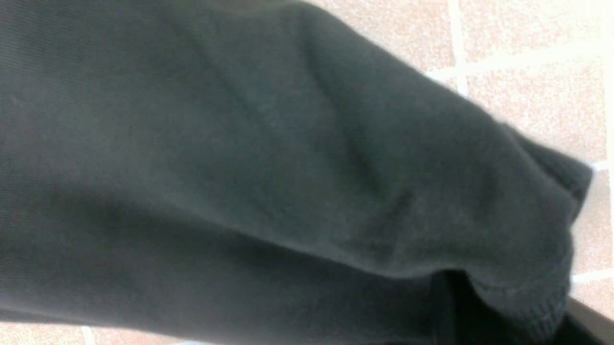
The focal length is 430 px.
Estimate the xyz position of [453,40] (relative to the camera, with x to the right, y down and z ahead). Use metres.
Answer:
(0.043, -0.044, 0.138)

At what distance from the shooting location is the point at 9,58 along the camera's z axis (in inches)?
4.94

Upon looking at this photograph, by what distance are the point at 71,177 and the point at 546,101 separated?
15.2 centimetres

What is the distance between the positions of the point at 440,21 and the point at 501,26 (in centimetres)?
1.9

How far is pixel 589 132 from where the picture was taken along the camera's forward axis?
0.471 feet

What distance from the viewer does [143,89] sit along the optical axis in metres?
0.127

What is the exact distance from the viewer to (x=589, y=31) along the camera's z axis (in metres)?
0.136

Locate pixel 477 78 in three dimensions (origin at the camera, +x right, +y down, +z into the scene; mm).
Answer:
(52, -33, 140)

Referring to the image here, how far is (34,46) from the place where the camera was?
125 mm

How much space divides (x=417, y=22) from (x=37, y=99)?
11.7 centimetres

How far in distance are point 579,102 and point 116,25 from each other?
0.145 m

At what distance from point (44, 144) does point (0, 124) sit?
1.4 centimetres

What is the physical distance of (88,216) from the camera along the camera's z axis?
0.135 meters

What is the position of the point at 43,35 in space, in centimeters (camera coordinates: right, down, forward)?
(-7.8, -4.2, 12.5)

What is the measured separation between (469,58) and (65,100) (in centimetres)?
12.4

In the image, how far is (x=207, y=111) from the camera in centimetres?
12.6

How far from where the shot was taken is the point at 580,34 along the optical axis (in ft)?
0.449

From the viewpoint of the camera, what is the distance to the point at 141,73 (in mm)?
127
